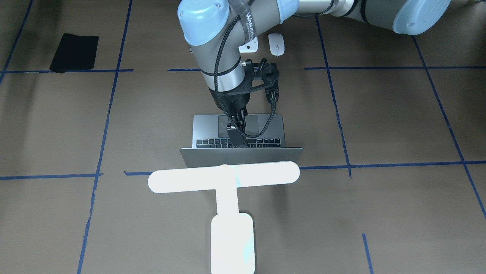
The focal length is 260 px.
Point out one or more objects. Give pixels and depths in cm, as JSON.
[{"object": "black mouse pad", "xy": [73, 52], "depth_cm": 99.6}]
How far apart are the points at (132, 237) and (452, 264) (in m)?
0.92
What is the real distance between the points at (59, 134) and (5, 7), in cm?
67.4
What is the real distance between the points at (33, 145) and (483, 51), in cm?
174.7
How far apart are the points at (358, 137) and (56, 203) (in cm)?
98.0
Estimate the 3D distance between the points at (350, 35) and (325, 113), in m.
0.40
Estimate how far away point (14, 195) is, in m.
0.78
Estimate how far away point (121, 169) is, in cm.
82.0
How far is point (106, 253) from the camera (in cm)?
72.5
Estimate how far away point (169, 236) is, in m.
0.75
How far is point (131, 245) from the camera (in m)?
0.74
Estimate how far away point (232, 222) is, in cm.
43.9
